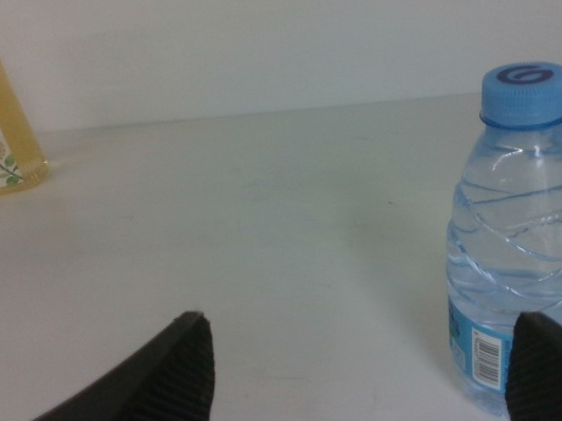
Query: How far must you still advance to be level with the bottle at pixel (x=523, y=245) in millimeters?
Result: about 89 mm
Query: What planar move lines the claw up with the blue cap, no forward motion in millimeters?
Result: right: 58 mm, up: 42 mm
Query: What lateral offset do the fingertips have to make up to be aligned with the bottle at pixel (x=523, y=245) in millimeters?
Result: right: 65 mm
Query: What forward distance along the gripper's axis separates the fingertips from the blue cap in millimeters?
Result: about 88 mm
